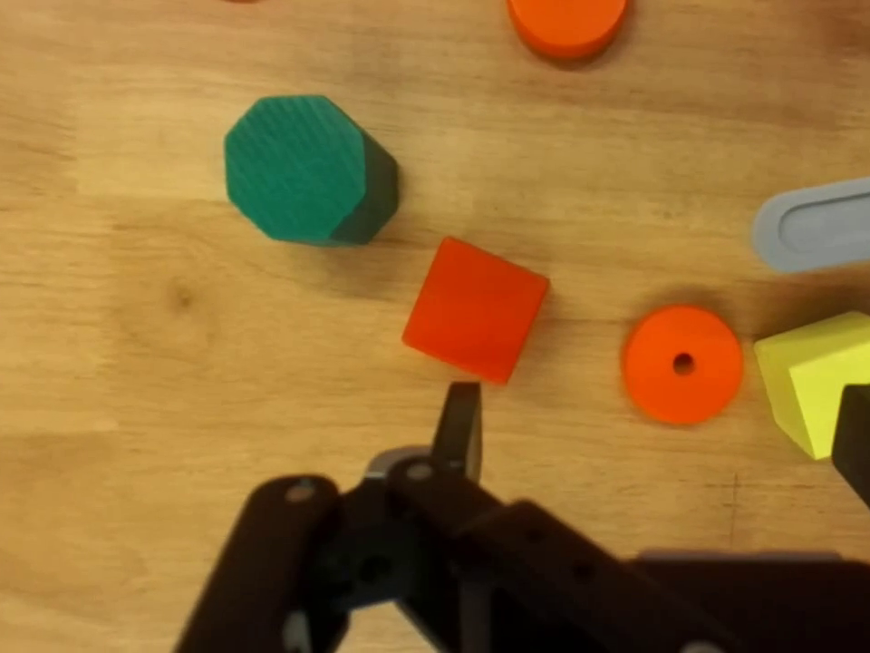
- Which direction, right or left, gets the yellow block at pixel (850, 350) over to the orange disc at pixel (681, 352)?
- left
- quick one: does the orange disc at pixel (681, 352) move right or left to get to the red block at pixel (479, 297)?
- left
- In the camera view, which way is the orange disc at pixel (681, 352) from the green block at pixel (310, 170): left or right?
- right
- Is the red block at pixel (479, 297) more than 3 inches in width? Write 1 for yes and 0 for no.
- 0
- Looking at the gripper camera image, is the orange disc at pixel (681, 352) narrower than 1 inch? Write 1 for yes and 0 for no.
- 0
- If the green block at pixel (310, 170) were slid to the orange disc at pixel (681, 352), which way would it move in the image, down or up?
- down
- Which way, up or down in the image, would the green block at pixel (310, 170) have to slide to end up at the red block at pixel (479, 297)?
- down
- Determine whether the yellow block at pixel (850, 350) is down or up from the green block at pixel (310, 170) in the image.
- down
